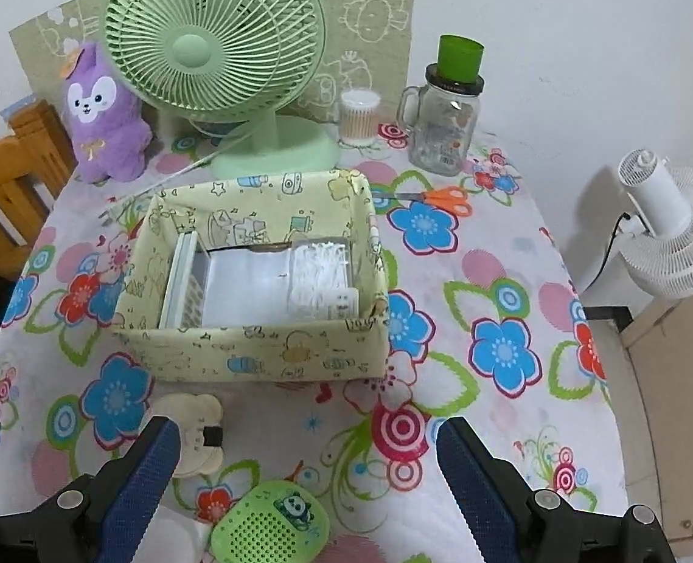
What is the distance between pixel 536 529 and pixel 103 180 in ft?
2.044

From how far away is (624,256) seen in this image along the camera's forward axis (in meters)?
0.591

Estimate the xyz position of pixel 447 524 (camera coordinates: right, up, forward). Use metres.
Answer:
(0.085, -0.187, 0.242)

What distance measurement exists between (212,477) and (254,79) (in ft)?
1.118

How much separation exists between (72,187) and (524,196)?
0.679 metres

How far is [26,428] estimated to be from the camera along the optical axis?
25.4 centimetres

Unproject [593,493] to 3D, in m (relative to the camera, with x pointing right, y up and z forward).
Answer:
(0.239, -0.185, 0.252)

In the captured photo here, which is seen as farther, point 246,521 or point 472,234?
point 472,234

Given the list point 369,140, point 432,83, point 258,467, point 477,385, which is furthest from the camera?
point 369,140

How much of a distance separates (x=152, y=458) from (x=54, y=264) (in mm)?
444

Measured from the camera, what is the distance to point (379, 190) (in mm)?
458

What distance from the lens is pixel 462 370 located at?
1.056 ft

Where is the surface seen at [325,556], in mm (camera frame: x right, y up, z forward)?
(-11, -204, 225)

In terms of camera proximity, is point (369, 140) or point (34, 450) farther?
point (369, 140)

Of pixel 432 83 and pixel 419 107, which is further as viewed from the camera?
pixel 419 107

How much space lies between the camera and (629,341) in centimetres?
111.7

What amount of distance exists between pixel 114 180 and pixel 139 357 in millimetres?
365

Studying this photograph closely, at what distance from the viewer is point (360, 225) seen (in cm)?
31.4

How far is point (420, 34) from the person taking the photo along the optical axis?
44.6 cm

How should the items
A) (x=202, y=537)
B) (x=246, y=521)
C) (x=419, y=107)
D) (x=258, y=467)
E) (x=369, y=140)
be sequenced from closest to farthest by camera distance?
(x=202, y=537)
(x=246, y=521)
(x=258, y=467)
(x=419, y=107)
(x=369, y=140)

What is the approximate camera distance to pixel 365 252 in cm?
29.7

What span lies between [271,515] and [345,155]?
0.441 m

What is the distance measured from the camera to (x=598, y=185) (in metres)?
0.676
